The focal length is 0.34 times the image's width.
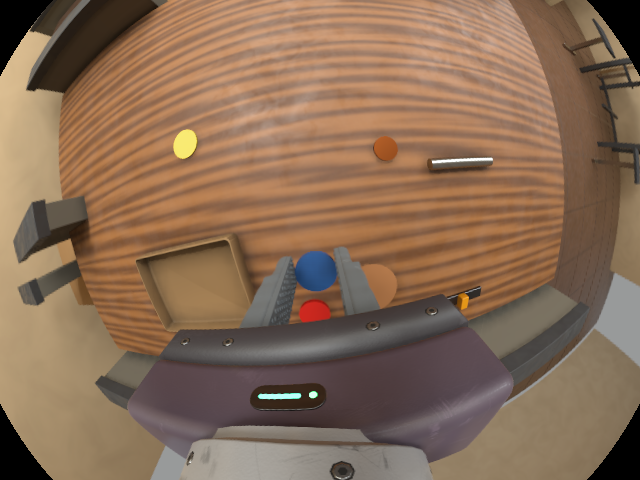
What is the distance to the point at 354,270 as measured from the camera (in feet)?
0.429

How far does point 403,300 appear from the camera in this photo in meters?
0.350

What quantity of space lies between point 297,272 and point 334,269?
1.23 inches

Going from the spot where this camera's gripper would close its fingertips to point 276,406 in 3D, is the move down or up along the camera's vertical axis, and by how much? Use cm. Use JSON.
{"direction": "down", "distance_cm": 1.7}

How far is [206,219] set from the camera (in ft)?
1.023

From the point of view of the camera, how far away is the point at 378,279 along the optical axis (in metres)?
0.333

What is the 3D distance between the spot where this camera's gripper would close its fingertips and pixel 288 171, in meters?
0.166

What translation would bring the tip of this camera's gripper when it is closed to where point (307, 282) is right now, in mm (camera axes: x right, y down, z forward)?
(-6, 15, -1)

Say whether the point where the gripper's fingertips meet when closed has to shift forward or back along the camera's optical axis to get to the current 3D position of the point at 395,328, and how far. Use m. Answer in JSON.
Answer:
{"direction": "back", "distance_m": 0.124}

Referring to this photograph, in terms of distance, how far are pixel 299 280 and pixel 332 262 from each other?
0.106 ft

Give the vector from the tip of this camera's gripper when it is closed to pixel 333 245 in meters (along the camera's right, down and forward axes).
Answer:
(0.024, -0.013, 0.139)

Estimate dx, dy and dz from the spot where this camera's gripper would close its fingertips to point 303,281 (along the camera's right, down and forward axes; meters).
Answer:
(-0.010, 0.014, -0.002)

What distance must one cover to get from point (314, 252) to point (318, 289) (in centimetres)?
3.4

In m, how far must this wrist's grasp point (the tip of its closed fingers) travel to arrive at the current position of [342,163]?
0.171

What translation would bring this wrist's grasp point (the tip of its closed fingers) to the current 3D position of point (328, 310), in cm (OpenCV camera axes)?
(1.8, 9.5, 15.9)

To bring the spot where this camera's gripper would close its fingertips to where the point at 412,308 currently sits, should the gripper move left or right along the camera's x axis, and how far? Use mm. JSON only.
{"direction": "right", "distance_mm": 36}

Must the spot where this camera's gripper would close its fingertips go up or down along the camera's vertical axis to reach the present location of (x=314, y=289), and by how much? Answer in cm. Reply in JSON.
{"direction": "down", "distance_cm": 2.2}

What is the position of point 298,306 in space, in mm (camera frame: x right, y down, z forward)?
(-36, 112, 352)

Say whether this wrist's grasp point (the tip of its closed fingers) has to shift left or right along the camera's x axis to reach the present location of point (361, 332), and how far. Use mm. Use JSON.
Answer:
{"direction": "right", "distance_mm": 17}

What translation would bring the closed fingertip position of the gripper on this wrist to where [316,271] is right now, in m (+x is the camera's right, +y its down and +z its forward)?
(0.001, 0.005, -0.004)
